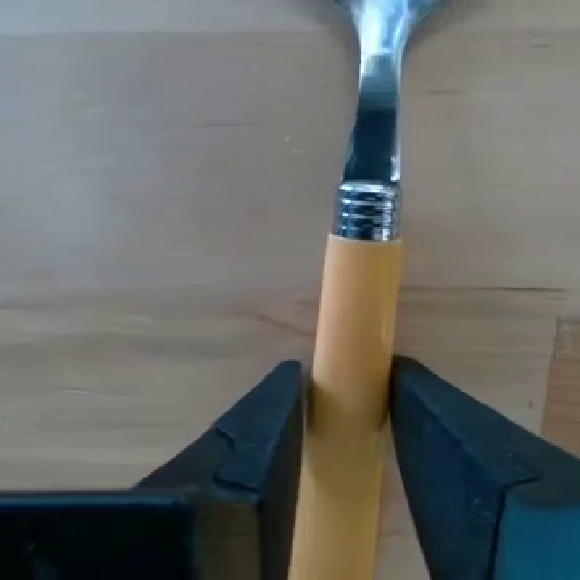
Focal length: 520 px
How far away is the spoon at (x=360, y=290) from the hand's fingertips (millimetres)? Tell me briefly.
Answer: approx 26 mm
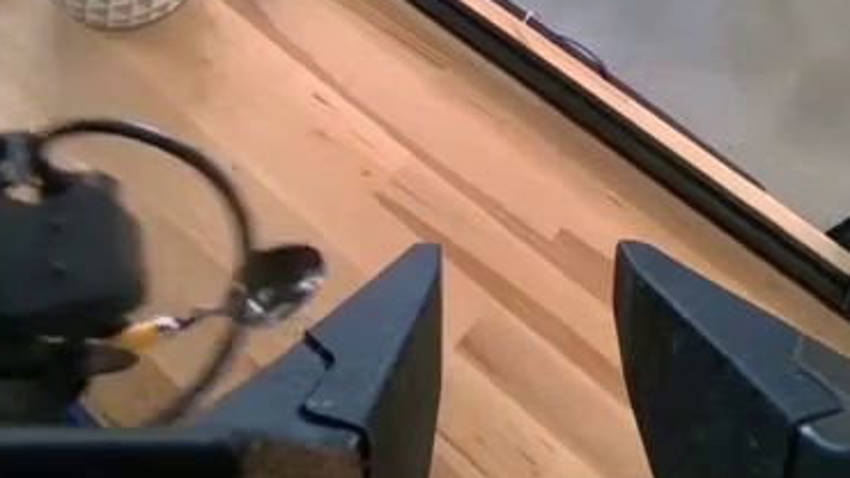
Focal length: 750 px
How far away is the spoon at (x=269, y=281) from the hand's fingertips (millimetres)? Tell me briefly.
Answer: approx 329 mm
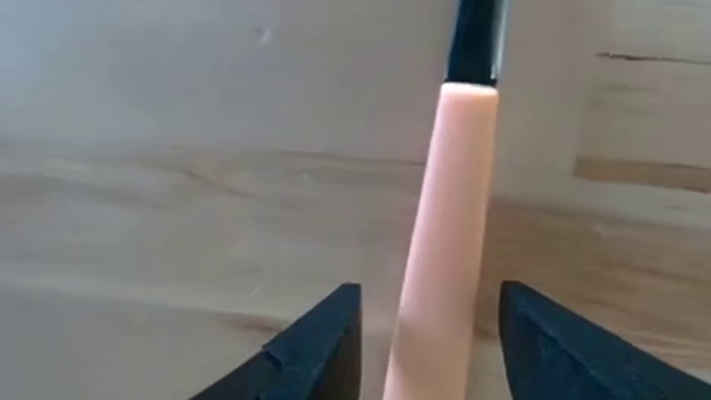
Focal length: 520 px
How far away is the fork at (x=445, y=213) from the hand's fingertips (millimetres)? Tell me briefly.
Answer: approx 19 mm
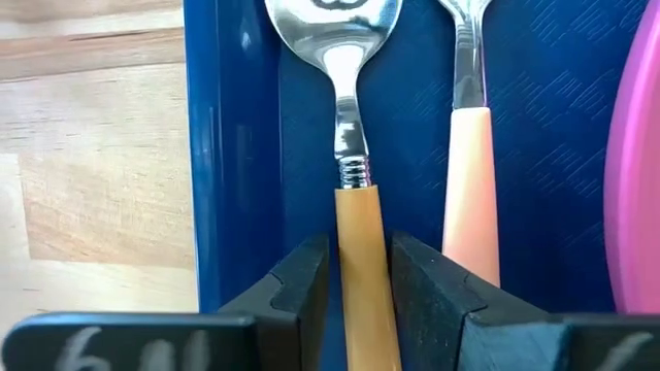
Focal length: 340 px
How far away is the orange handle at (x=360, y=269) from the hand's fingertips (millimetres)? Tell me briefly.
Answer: approx 15 mm
